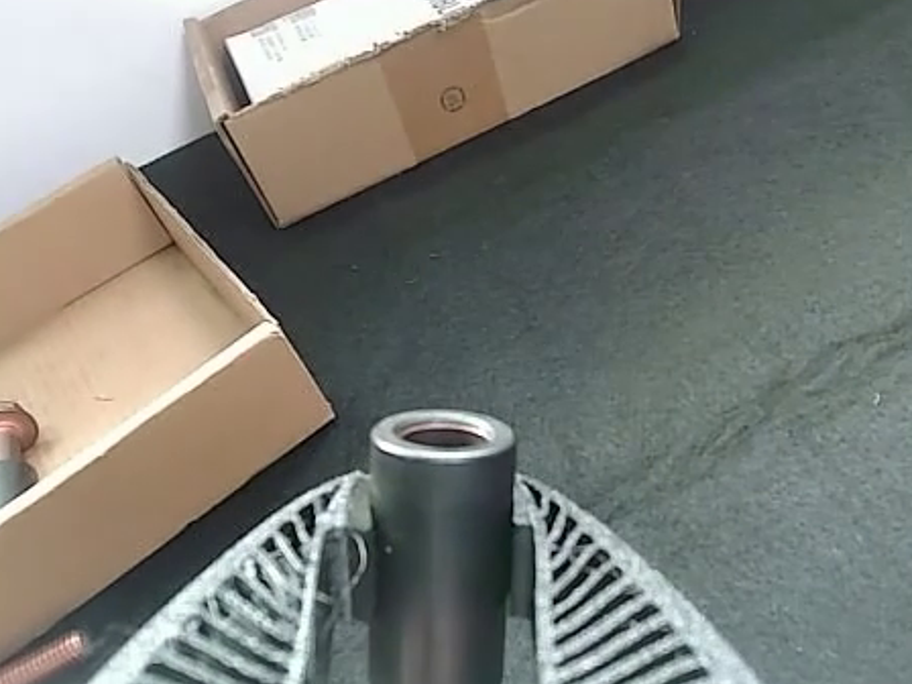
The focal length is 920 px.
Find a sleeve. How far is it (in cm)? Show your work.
Pixel: (440, 575)
Opposite edges: (370, 559), (511, 562)
Span in pixels = sqrt((511 - 370)**2 + (562 - 559)**2) = 141 px
True span ~ 1.9 cm
Distance from the camera = focal length * true span / span in pixels = 920 * 1.9 / 141 = 12.4 cm
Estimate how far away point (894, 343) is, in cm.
24.9
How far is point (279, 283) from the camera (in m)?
0.350
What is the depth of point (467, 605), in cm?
12.2
